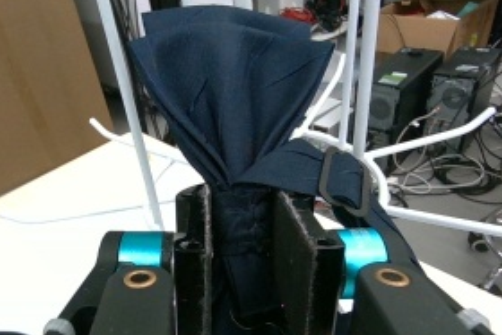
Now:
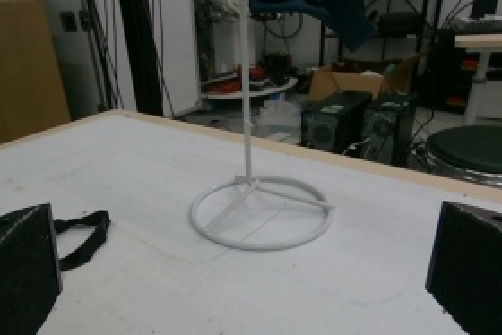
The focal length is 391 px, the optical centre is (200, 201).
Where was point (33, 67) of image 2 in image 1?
[57, 37]
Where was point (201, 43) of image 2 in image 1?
out of view
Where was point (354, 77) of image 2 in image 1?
[421, 22]
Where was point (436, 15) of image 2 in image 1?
out of view
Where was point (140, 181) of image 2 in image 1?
hidden
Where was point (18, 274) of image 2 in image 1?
on the gripper
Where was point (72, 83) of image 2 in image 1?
[102, 46]
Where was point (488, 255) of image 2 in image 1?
on the gripper
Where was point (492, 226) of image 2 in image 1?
on the gripper
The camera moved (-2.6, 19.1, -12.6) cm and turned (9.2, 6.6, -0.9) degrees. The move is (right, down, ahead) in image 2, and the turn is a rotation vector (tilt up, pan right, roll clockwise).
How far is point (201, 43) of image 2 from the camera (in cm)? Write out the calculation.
In image 1: out of view, so can't triangulate
Depth ≈ 296.6 cm
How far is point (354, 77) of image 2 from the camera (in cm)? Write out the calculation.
In image 1: (421, 22)
Lens distortion: small
Without the rotation = (421, 22) rotated by (-9.2, -6.6, 0.9) degrees = (357, 103)
Parallax in y = 103 − 77 = 26 px
Pixels from centre = 103 − 201 = -98 px
Depth = (focal length × move down − pixels from centre × move ahead) / parallax = (391 × 19.1 − (-98) × (-12.6)) / 26 = (7468.1 − 1234.8) / 26 = 6233.3 / 26 = 239.7 cm
